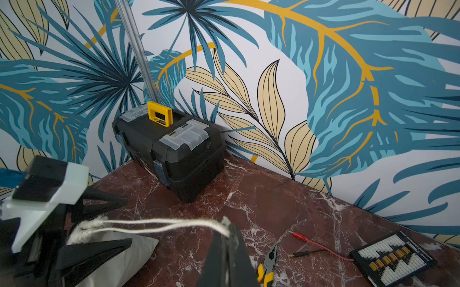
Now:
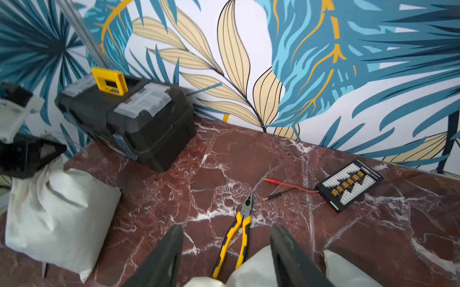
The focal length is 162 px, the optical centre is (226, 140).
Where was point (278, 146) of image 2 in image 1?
[307, 197]
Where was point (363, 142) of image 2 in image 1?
[408, 211]
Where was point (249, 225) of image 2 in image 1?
[271, 283]
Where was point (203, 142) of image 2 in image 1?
[229, 179]
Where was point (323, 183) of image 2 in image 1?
[359, 251]
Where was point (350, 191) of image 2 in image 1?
[393, 269]
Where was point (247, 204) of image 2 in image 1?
[271, 258]
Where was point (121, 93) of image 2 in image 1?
[166, 125]
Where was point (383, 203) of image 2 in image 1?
out of view
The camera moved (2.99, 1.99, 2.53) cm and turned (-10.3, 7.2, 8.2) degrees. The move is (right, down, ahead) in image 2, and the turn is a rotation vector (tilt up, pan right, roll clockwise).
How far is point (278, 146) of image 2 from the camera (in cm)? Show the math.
Same point in image 1: (307, 197)
Lens distortion: small
Without the rotation = (307, 197) rotated by (10.3, -7.2, -8.2) degrees = (285, 154)
Shift in y = 154 - 146 = 8 px, too small to triangulate
Depth by eye ~ 50.1 cm
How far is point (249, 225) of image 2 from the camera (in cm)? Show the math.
Same point in image 1: (271, 283)
Lens distortion: small, but non-square pixels can throw off triangulation
Depth by eye ~ 35.9 cm
